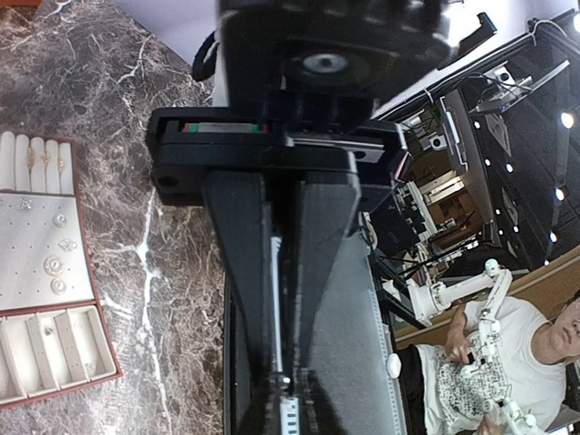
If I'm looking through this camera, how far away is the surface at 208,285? 339 millimeters or so.
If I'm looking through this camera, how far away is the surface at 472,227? 4479 millimeters or so.
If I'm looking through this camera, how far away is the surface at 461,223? 4578 millimeters or so.
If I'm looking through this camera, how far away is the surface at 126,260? 266 millimeters or so.
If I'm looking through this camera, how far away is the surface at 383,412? 520 millimeters or so.
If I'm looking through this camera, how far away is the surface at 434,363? 808 millimeters or so.
